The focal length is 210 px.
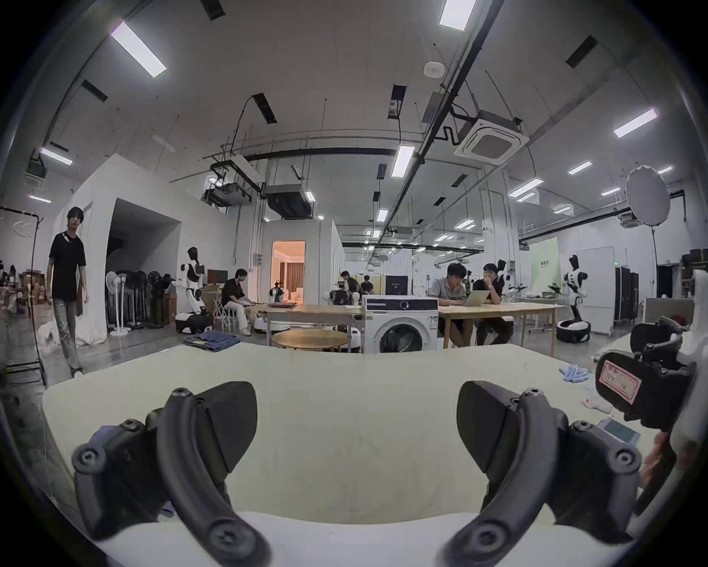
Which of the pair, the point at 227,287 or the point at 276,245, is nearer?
the point at 227,287

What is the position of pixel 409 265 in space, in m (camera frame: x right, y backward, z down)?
(2.461, -9.224, -0.814)

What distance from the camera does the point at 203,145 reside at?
4630mm

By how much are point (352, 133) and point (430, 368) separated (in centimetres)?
626.2

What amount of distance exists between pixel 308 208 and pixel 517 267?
7156 mm

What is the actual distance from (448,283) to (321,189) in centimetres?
789.6

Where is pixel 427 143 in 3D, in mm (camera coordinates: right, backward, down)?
(1406, -3324, -2709)

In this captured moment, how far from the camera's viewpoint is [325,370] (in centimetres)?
84.3

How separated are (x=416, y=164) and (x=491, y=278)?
3116 millimetres

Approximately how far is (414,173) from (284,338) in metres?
4.559

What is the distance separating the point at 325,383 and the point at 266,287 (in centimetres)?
636.0

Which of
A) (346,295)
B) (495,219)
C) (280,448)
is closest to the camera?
(280,448)

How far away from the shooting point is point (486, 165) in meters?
5.682

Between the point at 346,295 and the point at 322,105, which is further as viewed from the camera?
the point at 322,105

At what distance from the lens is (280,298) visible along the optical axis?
376.1 cm

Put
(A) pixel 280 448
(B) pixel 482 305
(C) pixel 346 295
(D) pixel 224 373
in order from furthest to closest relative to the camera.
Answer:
1. (C) pixel 346 295
2. (B) pixel 482 305
3. (D) pixel 224 373
4. (A) pixel 280 448

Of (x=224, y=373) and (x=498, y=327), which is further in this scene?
(x=498, y=327)

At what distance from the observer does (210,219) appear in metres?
4.794

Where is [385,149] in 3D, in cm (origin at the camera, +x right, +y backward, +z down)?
(63.7, -375.8, -278.1)

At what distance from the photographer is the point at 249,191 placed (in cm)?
561.3

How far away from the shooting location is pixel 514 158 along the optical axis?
15.894ft

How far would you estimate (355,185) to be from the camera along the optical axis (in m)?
8.338

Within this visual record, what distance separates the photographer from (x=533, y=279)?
412.7cm
